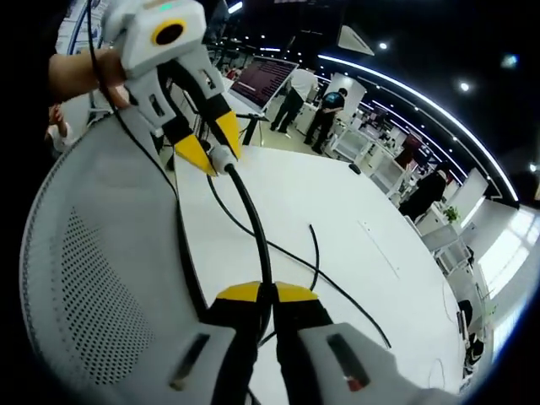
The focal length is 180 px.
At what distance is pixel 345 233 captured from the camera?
518 mm

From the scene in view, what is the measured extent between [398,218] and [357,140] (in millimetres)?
2160

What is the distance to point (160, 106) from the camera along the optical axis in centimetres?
11.3

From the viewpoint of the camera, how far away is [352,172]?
102.9 cm

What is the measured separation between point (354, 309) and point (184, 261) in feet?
1.231

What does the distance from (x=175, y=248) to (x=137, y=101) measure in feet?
0.819

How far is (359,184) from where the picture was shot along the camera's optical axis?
0.914m

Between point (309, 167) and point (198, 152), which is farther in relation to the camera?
point (309, 167)

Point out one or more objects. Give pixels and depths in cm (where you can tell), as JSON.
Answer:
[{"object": "cable", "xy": [256, 229]}, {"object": "gland", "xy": [224, 158], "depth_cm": 14.0}]

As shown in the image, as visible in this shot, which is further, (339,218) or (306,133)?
(306,133)

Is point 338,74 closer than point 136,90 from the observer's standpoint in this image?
No

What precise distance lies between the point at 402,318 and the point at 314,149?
3.593 meters

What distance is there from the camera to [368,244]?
20.71 inches

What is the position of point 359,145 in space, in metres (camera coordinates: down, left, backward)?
(-0.985, -1.515, -2.603)

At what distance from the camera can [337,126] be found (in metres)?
3.307

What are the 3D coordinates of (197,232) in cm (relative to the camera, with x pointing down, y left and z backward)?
(5.6, 14.3, -32.8)

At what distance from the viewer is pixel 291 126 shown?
14.163 feet

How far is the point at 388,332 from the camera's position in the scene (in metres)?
0.286
